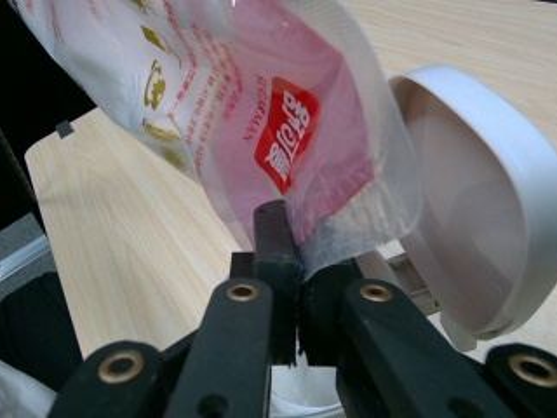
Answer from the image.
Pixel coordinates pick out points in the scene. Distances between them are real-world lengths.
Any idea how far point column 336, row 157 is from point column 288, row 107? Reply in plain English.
0.021 m
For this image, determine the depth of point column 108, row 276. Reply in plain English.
Its depth is about 0.327 m.
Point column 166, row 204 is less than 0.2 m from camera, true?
Nope.
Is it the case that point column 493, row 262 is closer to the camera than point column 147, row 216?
Yep.
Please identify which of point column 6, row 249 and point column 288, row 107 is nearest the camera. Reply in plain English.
point column 288, row 107
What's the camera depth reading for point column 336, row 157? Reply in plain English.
It's 0.085 m away.
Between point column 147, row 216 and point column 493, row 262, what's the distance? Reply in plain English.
Roughly 0.323 m in a straight line.
